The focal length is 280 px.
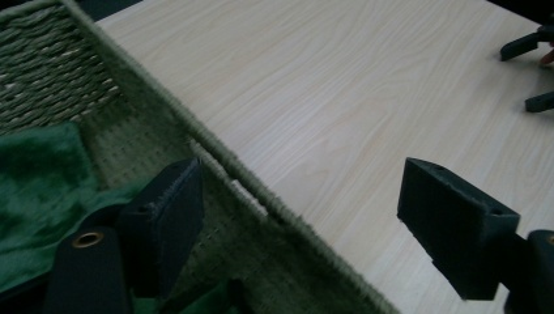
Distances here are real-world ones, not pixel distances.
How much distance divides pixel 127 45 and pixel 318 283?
366mm

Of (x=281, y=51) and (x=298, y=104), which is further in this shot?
(x=281, y=51)

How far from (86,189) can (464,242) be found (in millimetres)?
246

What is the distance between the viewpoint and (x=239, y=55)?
0.368 metres

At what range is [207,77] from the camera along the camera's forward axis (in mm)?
344

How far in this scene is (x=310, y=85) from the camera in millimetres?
348

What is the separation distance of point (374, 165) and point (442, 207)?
22.6cm

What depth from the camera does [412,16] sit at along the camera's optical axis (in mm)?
439

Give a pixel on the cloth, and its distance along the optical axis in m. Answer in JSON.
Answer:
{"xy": [39, 177], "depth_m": 0.236}

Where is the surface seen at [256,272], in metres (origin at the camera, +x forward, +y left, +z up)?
(0.232, 0.017, -0.094)

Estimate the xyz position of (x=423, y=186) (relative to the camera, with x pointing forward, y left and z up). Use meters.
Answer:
(0.086, -0.045, -0.009)

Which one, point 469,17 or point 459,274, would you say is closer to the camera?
point 459,274

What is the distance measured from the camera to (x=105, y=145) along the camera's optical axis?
281mm

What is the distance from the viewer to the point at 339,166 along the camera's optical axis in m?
0.294

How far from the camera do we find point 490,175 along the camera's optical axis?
30.2cm

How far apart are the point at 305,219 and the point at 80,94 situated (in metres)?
0.251

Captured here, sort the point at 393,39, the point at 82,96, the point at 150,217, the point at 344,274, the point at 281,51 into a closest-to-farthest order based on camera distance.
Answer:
the point at 150,217
the point at 344,274
the point at 82,96
the point at 281,51
the point at 393,39

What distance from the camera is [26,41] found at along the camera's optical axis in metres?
0.222
